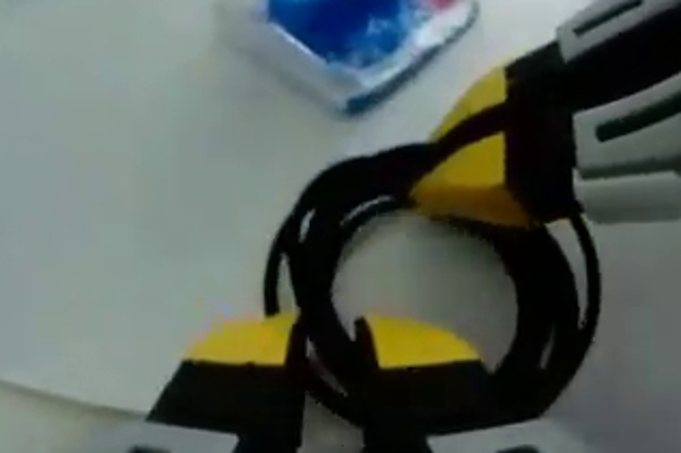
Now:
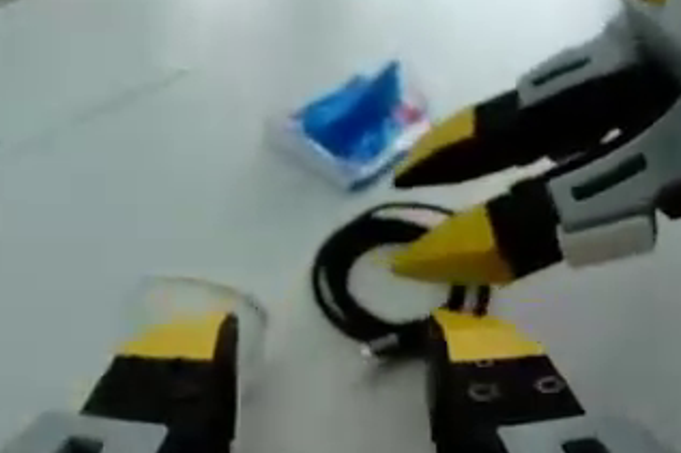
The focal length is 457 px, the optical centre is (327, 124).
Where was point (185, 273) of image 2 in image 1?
[76, 261]
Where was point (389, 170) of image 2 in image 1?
[410, 82]
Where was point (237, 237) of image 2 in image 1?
[159, 195]
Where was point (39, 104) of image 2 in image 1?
out of view
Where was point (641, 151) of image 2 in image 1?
moved
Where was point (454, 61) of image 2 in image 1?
out of view
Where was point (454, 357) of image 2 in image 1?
on the gripper
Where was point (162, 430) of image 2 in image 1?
on the gripper
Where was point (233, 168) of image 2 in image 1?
[167, 76]
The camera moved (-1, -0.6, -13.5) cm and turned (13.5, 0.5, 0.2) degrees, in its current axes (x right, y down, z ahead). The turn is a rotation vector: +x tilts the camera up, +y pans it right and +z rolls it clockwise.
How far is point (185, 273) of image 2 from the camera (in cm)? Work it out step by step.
Match in image 1: (76, 261)
Lens distortion: too large to triangulate
Depth ≈ 27.3 cm
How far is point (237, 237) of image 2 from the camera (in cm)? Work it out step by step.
Match in image 1: (159, 195)
Lens distortion: too large to triangulate
Depth ≈ 30.2 cm
